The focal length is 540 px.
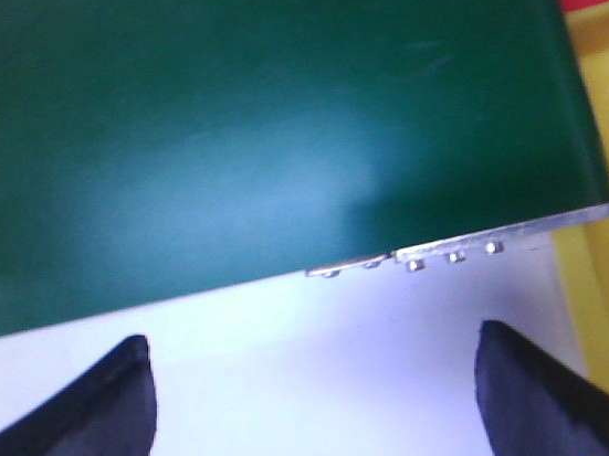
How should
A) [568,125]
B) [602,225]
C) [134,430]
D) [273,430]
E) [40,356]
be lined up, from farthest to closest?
[40,356], [273,430], [602,225], [568,125], [134,430]

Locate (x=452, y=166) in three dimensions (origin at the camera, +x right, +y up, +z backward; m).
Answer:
(0.052, 0.022, -0.189)

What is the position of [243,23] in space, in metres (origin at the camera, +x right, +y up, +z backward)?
(-0.022, 0.075, -0.201)

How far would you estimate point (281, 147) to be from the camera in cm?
20.0

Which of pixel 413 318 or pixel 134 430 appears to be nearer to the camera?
pixel 134 430

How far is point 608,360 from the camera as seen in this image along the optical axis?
22.1cm

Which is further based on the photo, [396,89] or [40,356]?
[40,356]

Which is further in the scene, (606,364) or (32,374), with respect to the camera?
(32,374)

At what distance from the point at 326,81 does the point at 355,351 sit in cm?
13.5

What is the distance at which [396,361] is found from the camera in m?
0.264

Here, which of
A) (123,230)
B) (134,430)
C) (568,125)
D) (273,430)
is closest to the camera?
(134,430)

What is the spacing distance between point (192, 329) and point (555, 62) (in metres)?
0.204

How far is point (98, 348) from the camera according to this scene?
292mm

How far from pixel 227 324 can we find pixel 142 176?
0.101 meters

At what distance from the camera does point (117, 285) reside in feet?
0.697

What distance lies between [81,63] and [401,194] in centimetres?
13.3

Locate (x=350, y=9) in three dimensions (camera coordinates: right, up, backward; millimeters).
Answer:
(17, 78, -194)

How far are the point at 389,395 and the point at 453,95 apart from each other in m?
0.148

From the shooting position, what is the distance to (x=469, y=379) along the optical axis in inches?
10.14

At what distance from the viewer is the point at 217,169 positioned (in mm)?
204

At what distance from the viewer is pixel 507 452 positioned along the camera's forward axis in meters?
0.101

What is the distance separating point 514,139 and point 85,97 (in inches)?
6.30

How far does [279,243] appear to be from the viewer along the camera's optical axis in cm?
20.1
